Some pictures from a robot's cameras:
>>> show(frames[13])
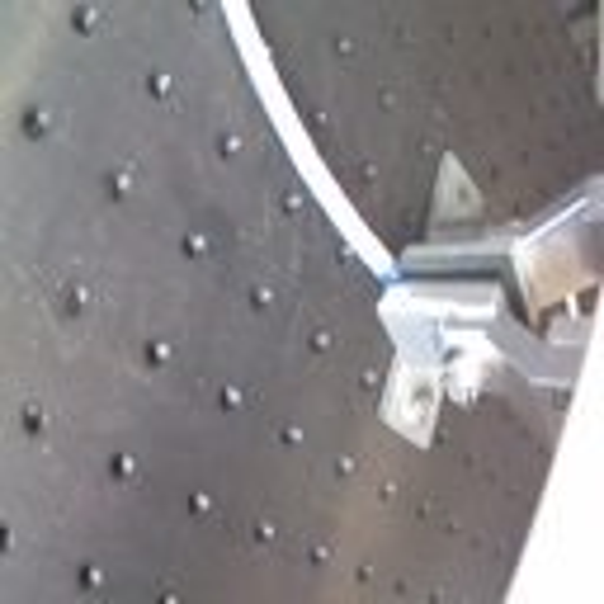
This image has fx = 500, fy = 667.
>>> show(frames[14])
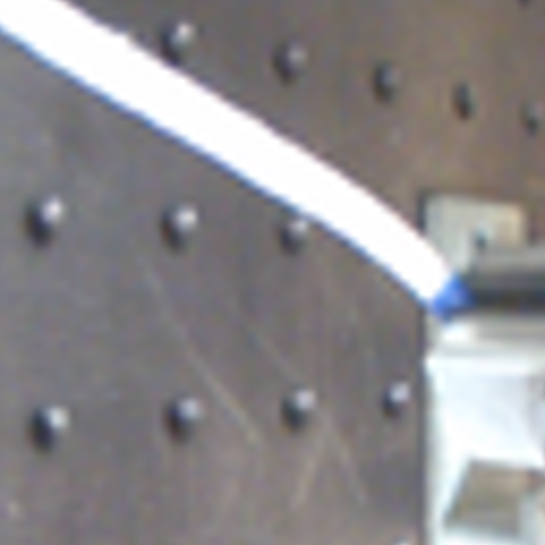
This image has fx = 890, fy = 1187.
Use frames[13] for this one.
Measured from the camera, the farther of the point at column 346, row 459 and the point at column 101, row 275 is the point at column 346, row 459.
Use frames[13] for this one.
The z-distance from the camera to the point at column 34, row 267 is 10.8 centimeters.
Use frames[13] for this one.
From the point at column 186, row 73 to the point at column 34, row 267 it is 5.8 centimeters.
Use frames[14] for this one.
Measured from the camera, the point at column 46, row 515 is 13.7 centimeters away.
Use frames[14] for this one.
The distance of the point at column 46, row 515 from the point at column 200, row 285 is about 4.0 centimeters.
